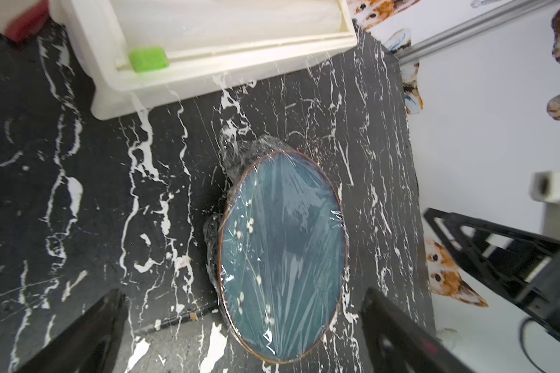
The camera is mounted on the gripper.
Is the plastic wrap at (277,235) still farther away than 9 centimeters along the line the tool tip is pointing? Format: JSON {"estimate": true}
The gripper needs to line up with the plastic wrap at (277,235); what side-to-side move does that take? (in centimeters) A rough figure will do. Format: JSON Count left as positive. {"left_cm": -4}
